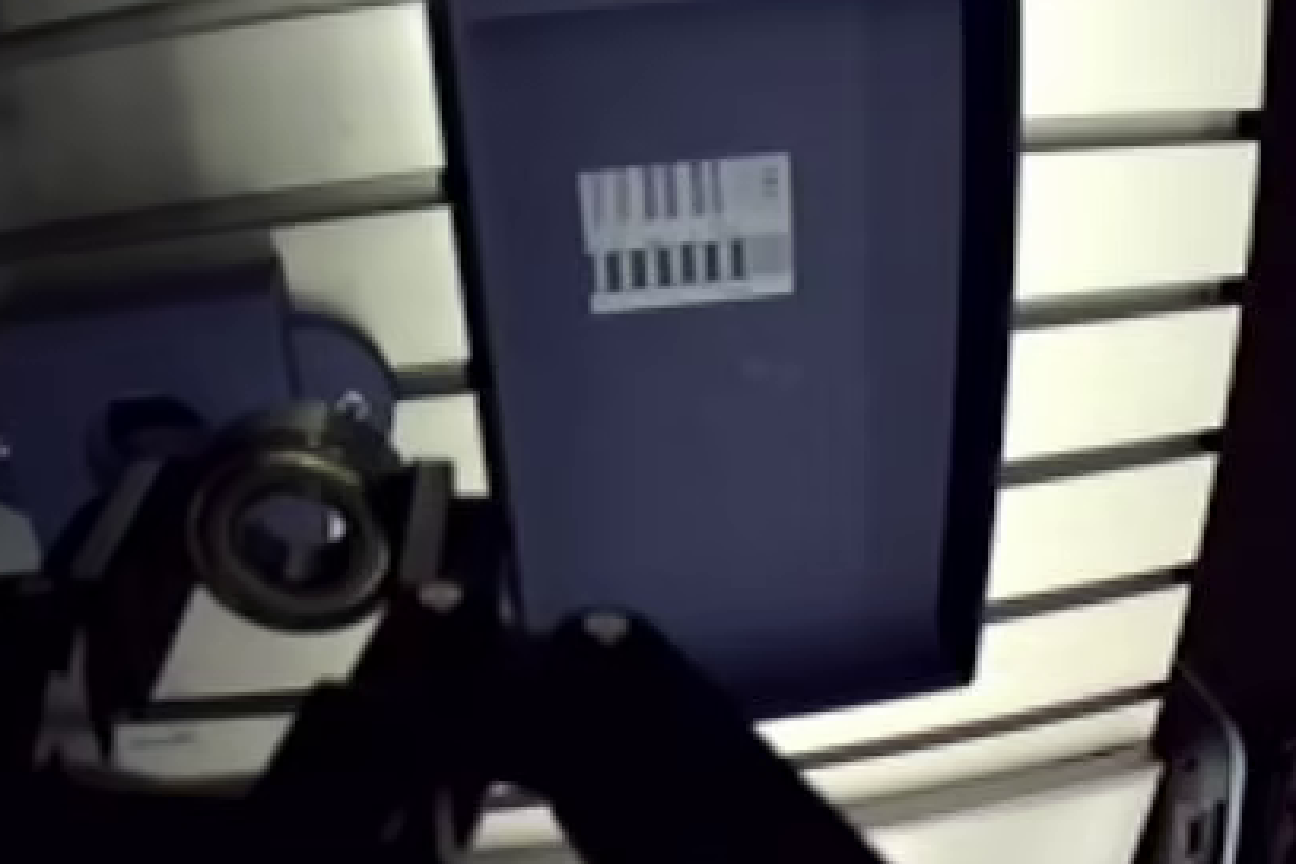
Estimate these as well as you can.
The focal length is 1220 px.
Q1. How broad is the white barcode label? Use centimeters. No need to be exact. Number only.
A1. 3

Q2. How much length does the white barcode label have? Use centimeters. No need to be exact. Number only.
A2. 5

